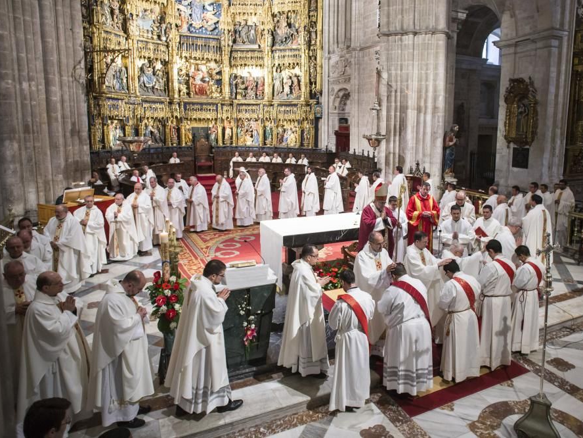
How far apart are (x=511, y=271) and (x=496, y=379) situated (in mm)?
1410

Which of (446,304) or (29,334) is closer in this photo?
(29,334)

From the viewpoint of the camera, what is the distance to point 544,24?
1464cm

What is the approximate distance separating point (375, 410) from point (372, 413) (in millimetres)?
71

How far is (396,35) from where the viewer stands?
15.0m

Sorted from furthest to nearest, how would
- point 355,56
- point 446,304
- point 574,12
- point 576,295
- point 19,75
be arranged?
point 355,56, point 574,12, point 19,75, point 576,295, point 446,304

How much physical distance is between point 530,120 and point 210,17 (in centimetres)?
1652

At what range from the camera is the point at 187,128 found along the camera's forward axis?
24.6 metres

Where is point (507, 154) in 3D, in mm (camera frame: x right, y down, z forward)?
(7196, -2158, 16325)

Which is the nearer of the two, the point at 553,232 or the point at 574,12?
the point at 553,232

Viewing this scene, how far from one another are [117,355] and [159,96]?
65.8 ft

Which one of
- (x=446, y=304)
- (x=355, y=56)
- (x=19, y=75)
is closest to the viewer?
(x=446, y=304)

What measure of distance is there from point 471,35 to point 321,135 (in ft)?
27.2

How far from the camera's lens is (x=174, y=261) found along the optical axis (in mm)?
6002

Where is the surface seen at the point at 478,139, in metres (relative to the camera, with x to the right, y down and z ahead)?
(9.79, -4.15, 25.65)

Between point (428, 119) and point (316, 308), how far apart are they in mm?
10797

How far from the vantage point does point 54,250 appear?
8.87 meters

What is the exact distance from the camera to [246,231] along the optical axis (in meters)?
14.3

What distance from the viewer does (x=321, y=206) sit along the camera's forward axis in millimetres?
17817

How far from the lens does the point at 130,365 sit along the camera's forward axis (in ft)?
16.1

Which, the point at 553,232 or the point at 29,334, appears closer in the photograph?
the point at 29,334

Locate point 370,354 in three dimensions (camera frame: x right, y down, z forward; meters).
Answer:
(1.10, 1.88, 6.79)

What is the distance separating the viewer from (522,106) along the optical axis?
1554 cm
